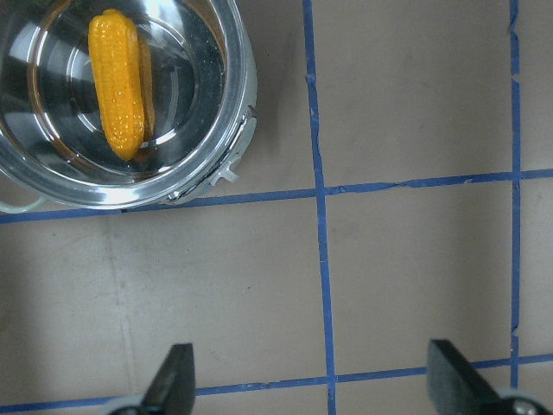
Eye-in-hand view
1. Range to the spot at (427, 264)?
488 millimetres.
2. If I drew a straight line from the spot at (309, 226) to the spot at (432, 73), how long would it be?
225 millimetres.
3. How far is the spot at (318, 383) away from the spot at (427, 264)?
201 millimetres.
4. Not the pixel distance, the real one: how far is the spot at (358, 221) from the spot at (505, 35)?
271 millimetres.
